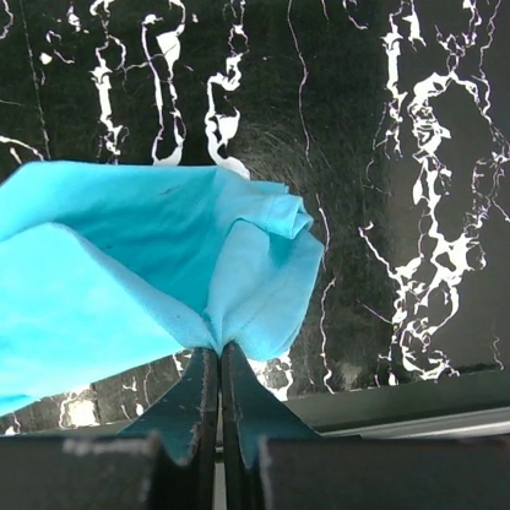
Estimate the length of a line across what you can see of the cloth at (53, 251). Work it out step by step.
Actual size ≈ 14.8 cm
Edges: (33, 163), (83, 383)
Size in pixels = √((83 - 33)² + (383 - 163)²) = 226 px
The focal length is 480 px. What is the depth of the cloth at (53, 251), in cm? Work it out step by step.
Depth = focal length × actual size / size in pixels = 480 × 14.8 / 226 = 31.4 cm
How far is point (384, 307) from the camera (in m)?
0.35
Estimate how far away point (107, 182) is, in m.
0.31
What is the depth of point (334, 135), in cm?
32.1
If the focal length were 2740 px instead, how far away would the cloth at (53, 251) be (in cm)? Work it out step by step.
Depth = focal length × actual size / size in pixels = 2740 × 14.8 / 226 = 179.4 cm
